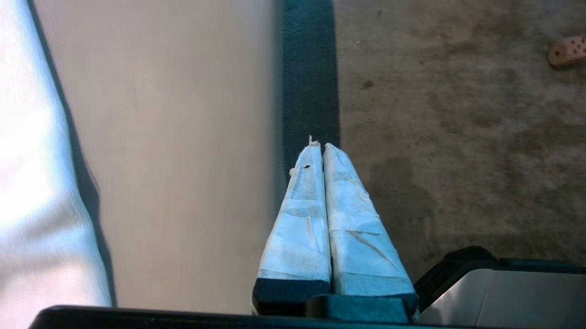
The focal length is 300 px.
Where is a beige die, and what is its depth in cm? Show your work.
Location: (567, 51)
Edges: (563, 38), (571, 65)
Size in pixels = √((571 − 563)² + (65 − 38)²) = 28 px
True size ≈ 6.1 cm
Distance = focal length × true size / size in pixels = 300 × 6.1 / 28 = 65.4 cm
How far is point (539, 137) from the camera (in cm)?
67.0
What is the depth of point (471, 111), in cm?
68.4
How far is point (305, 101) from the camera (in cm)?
69.9
